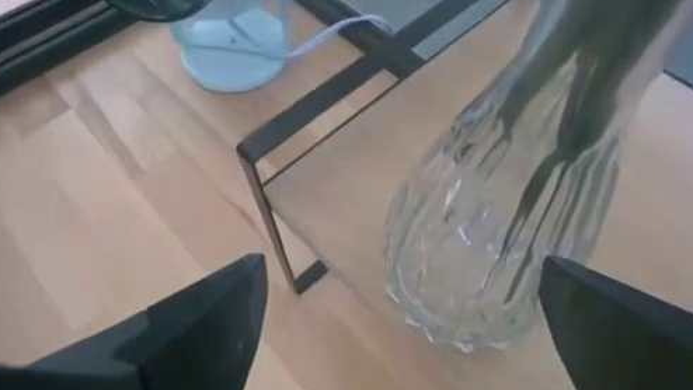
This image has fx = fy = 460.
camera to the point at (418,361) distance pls around 30.3 cm
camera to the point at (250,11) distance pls around 43.1 cm
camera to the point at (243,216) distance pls around 35.9 cm
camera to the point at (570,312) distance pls around 9.1 cm
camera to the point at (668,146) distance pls around 20.8 cm
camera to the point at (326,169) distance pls around 20.3 cm
